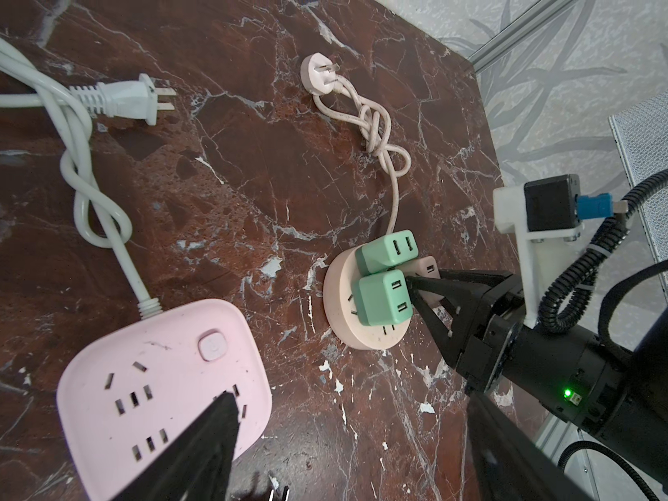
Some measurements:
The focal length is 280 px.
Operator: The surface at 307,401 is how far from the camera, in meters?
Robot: 0.250 m
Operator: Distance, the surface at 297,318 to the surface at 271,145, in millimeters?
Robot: 159 mm
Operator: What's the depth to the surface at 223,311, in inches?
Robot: 7.8 in
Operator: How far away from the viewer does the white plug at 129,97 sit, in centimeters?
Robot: 19.6 cm
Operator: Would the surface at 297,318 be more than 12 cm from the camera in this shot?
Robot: Yes
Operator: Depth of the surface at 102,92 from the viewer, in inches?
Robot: 7.4 in
